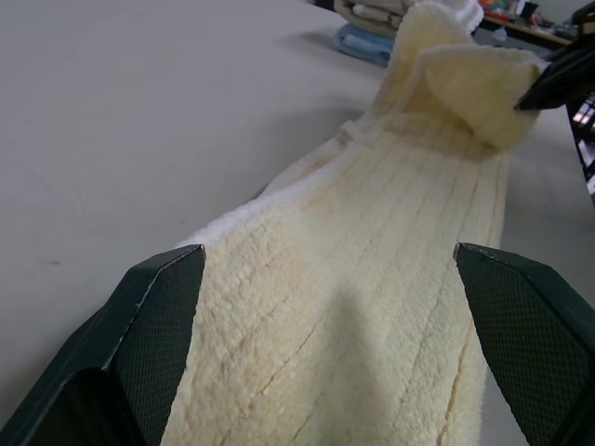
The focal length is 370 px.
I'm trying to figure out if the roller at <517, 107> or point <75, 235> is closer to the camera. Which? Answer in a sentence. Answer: I don't see any roller in this image.
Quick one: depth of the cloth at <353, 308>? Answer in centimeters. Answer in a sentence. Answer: It's about 13.1 centimeters away.
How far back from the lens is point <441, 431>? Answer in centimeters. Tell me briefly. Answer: Roughly 10.4 centimeters.
